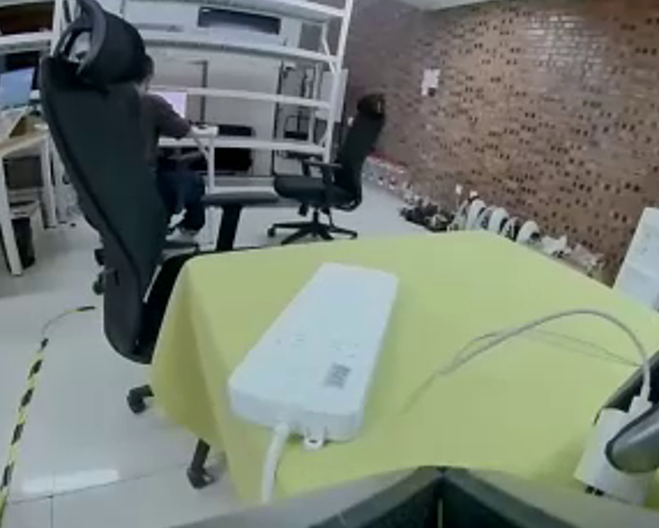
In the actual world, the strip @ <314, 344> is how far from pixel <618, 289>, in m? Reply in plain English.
That's roughly 2.36 meters.

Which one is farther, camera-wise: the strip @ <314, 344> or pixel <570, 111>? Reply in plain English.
The farther one is pixel <570, 111>.

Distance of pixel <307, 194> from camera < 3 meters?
Yep

